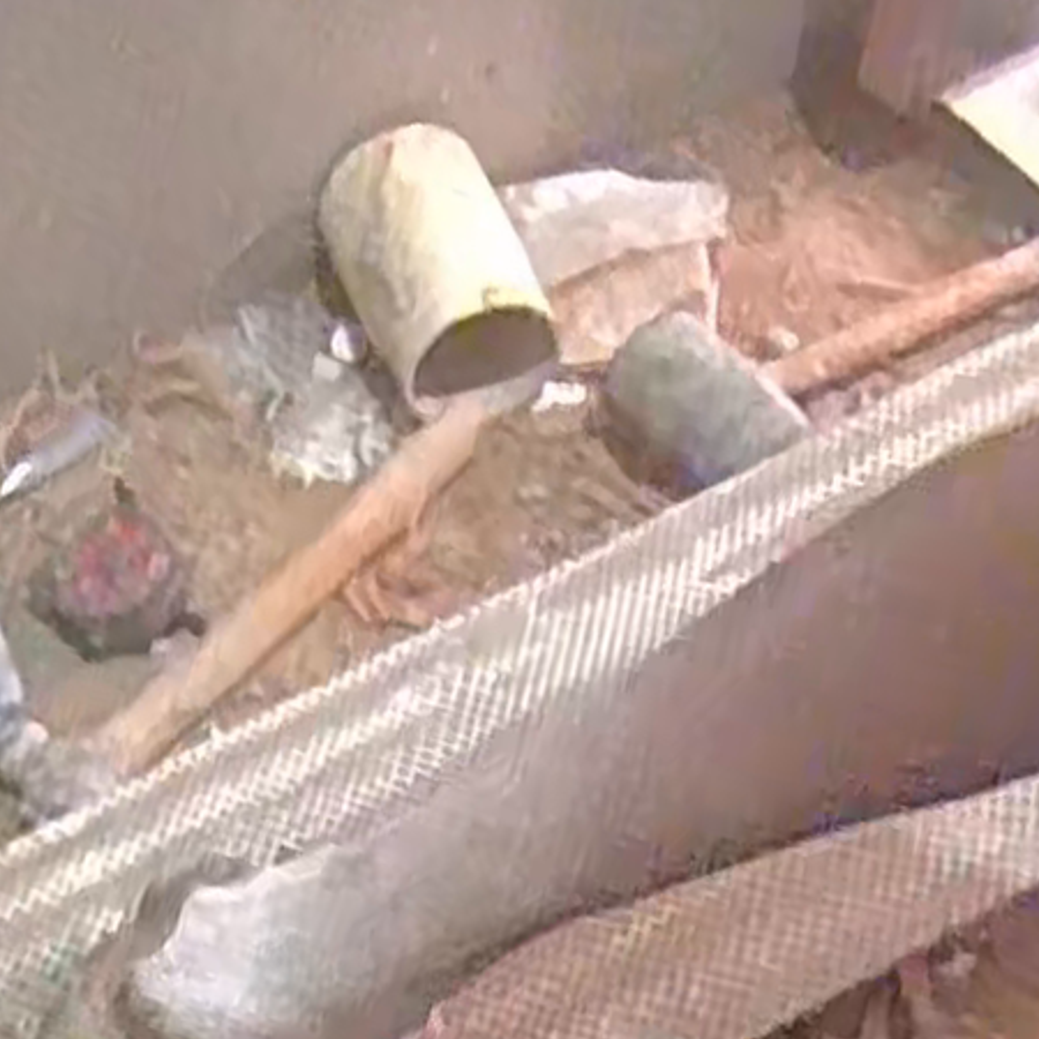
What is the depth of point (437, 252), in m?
0.895
